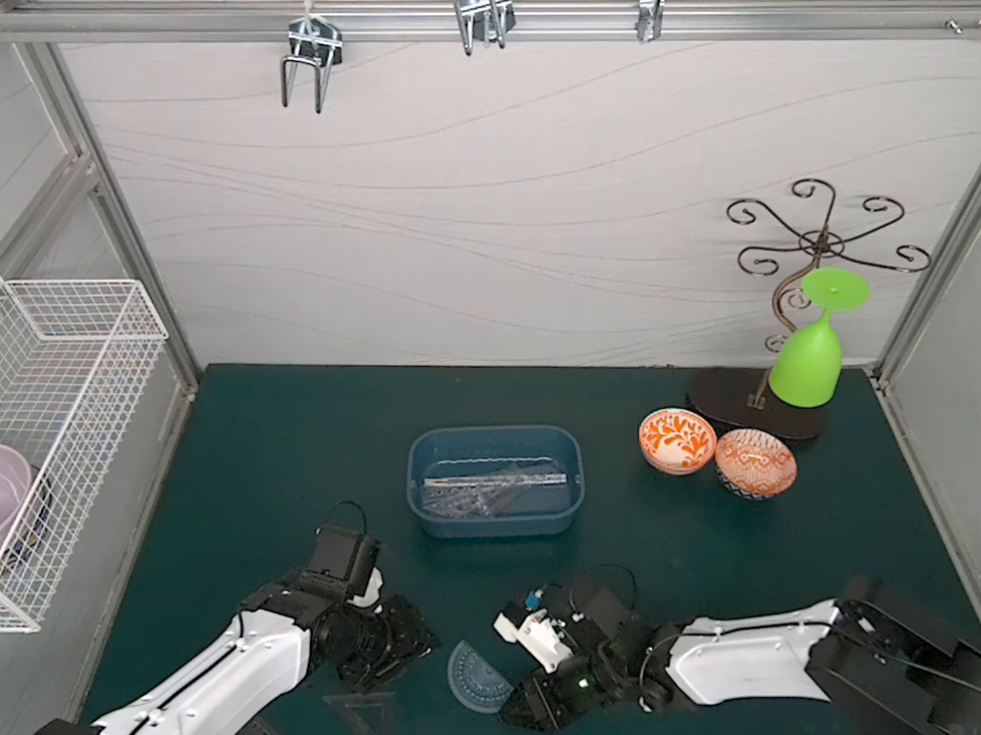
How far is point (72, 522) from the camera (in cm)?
64.3
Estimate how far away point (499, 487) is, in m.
1.07
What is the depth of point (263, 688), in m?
0.56
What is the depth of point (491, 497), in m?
1.06
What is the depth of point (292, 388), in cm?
121.8
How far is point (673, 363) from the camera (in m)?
1.27
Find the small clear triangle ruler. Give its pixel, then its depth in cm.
(377, 723), 86.8 cm
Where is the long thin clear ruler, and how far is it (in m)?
(483, 480), 1.076 m
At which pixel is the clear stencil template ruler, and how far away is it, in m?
(477, 496), 1.064 m
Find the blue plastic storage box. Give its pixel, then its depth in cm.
(463, 480), 107.8 cm
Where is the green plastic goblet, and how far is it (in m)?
(807, 368), 0.934 m
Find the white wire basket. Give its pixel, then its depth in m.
(20, 390), 0.774 m
